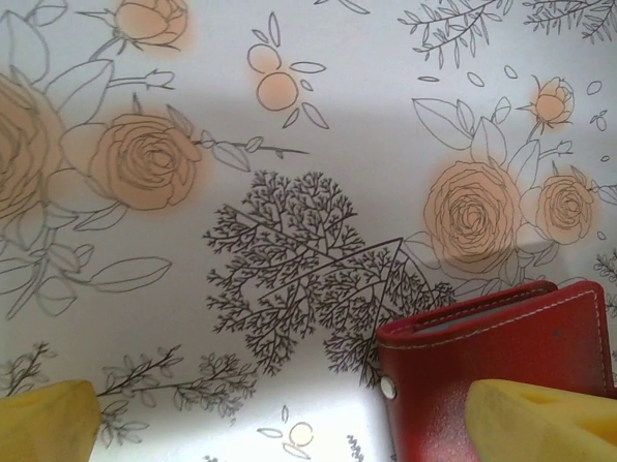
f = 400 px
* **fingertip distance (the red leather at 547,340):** 8.1 centimeters
